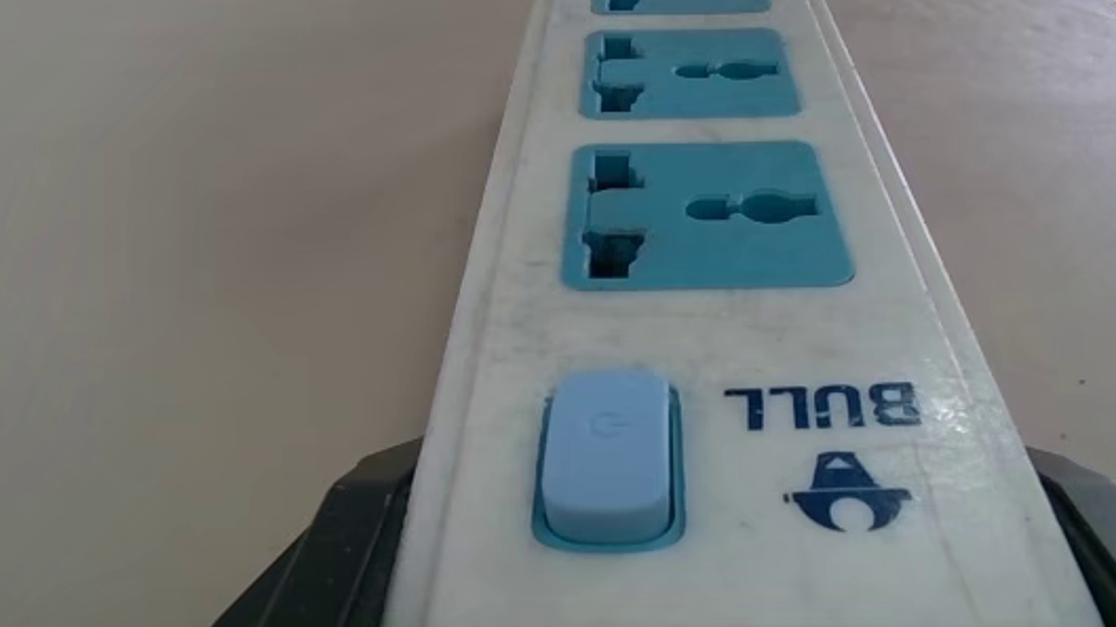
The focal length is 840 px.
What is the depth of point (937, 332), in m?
0.087
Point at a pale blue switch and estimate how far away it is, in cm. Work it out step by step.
Location: (608, 423)
Endpoints: (545, 456), (669, 456)
Size in the image = 669 - 545 = 124 px
True size: about 1.1 cm
Distance from the camera = focal length * true size / size in the image = 840 * 1.1 / 124 = 7.5 cm
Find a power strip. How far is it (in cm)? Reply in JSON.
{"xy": [735, 552], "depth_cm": 6.8}
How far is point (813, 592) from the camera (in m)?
0.065
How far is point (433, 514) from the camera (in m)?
0.071
